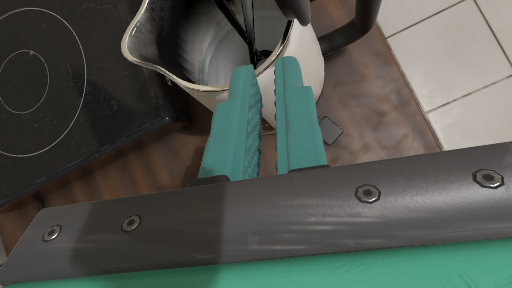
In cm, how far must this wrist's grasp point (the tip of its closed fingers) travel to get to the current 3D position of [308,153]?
7.0

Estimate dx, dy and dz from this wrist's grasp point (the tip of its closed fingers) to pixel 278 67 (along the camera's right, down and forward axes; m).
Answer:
(0.004, -0.002, -0.015)

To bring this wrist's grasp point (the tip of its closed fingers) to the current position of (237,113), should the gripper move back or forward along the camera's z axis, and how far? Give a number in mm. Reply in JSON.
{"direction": "back", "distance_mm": 36}

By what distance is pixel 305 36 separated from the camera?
9.99 inches

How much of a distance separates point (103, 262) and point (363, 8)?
0.290 metres

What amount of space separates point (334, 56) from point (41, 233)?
38.3cm

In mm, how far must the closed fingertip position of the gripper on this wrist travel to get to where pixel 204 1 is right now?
210

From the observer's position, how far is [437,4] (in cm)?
106.3

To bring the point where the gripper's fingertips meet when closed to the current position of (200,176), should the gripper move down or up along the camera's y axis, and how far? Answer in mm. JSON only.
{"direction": "down", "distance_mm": 41}

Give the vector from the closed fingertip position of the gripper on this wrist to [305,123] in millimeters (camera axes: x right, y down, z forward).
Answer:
(10, 25, -50)

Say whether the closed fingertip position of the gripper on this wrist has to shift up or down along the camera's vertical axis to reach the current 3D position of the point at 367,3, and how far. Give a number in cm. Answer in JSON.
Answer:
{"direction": "up", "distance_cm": 9.0}

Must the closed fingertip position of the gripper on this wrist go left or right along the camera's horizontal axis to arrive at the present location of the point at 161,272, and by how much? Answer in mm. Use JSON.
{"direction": "left", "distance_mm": 24}

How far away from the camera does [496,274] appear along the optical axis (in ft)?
0.140

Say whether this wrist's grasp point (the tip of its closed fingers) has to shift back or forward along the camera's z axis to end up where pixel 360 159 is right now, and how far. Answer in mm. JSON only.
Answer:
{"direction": "forward", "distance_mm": 236}

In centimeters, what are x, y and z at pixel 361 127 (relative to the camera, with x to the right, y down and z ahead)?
(13.3, -2.1, 38.7)

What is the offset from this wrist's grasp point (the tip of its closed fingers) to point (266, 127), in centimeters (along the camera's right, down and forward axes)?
(0.6, 1.2, 20.2)

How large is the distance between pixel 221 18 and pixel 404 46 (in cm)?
92.7

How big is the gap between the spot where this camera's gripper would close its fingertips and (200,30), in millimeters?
235

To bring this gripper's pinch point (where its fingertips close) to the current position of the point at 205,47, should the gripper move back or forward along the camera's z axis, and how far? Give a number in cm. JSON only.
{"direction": "forward", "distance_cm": 23.7}

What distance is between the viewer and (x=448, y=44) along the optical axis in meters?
1.050
